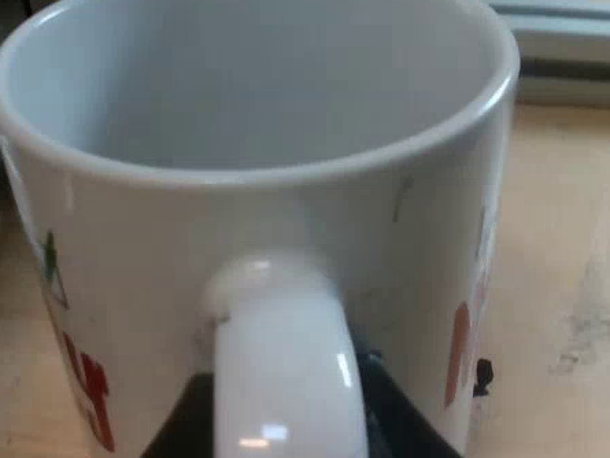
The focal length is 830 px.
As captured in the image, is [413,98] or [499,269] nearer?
[413,98]

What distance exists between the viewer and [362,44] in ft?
0.540

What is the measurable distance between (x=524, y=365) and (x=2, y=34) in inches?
6.69

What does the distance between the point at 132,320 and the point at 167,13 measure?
69mm

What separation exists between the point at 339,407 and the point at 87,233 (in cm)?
4.6

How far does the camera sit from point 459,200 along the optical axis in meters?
0.122

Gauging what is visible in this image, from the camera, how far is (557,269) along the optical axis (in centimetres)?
24.5

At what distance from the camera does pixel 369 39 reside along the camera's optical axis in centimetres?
16.3

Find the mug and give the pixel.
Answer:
(247, 167)

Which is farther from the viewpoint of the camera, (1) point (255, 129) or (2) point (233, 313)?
(1) point (255, 129)

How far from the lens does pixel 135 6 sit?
15.7 cm

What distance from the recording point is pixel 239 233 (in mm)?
107

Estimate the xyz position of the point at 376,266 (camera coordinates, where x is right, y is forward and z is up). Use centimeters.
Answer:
(1.0, 11.8, -0.5)

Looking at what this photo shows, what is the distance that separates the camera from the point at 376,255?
0.116 m

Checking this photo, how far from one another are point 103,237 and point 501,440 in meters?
0.122

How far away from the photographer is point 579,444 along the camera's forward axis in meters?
0.198

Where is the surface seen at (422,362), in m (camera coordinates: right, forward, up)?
(0.020, 0.140, -0.022)

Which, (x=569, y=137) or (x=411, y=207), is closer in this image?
(x=411, y=207)
